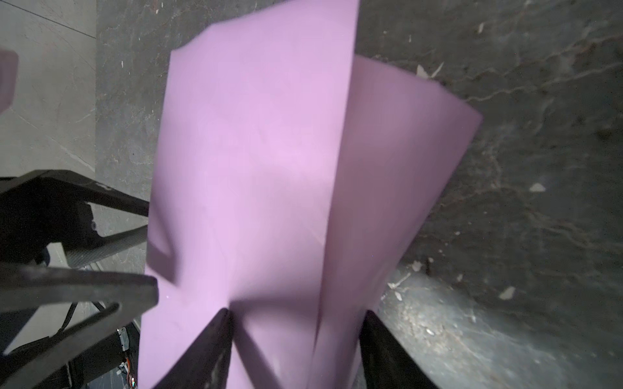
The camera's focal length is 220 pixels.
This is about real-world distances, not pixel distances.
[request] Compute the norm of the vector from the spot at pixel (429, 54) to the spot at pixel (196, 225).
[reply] 138 millimeters
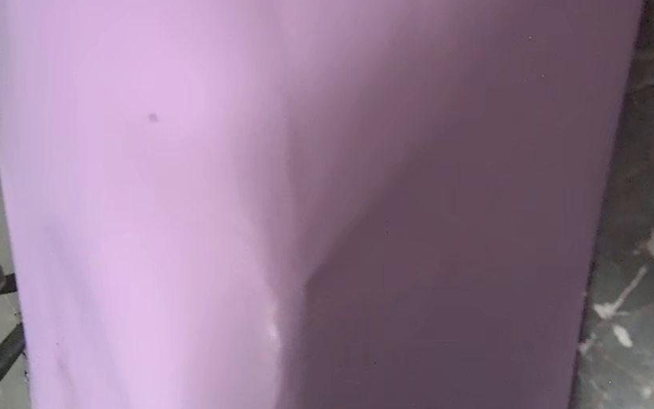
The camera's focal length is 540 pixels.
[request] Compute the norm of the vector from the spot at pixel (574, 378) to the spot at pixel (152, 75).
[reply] 100 millimeters
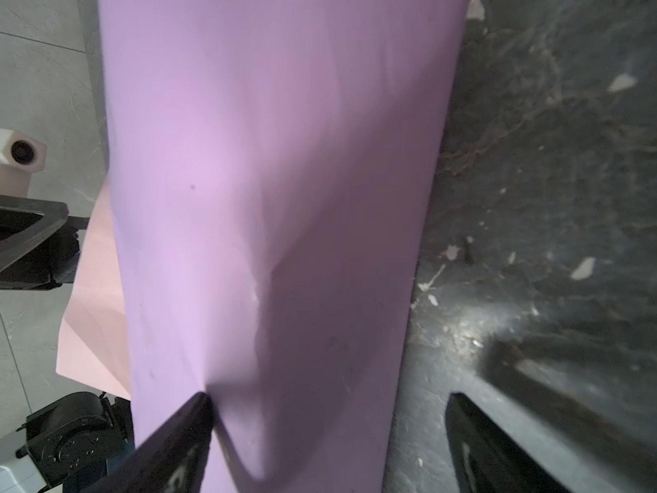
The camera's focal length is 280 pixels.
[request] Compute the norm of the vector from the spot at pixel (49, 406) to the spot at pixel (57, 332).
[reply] 306 millimeters
